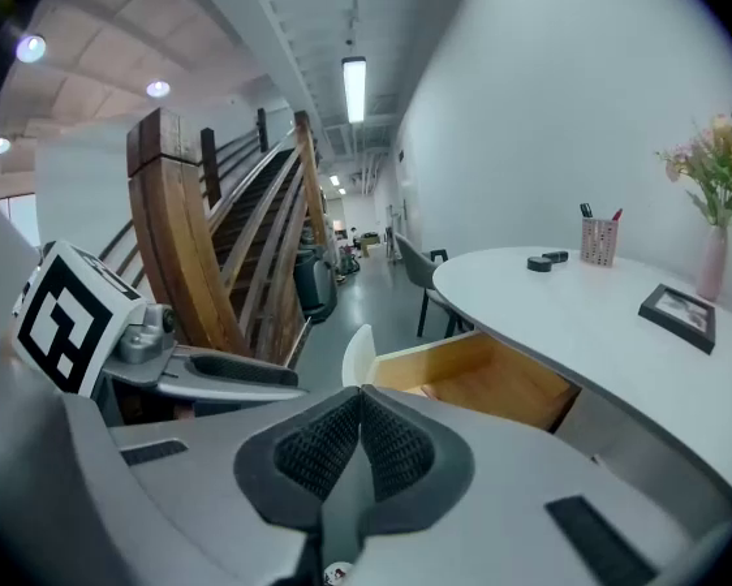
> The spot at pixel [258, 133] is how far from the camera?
Roughly 340.6 centimeters.
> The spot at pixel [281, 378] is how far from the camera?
Roughly 17.2 centimeters.
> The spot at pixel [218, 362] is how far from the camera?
Roughly 14.4 centimeters.
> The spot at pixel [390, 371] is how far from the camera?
Roughly 38.7 centimeters.
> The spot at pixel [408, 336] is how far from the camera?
Roughly 156.3 centimeters.
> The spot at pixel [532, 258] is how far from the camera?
Roughly 32.9 centimeters.
